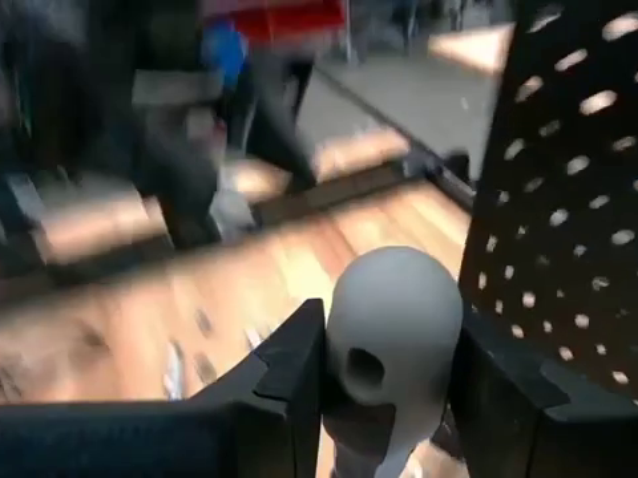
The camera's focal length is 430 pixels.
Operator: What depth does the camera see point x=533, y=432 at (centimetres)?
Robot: I'd estimate 6.0cm.
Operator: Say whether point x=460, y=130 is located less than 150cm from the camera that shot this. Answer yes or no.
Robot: no
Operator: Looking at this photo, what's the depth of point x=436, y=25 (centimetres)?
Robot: Roughly 378.7cm from the viewpoint.
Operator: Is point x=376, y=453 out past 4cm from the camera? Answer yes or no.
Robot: yes
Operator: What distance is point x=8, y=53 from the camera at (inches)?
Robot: Its depth is about 6.4in.
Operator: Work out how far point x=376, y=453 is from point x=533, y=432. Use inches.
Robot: 1.5in
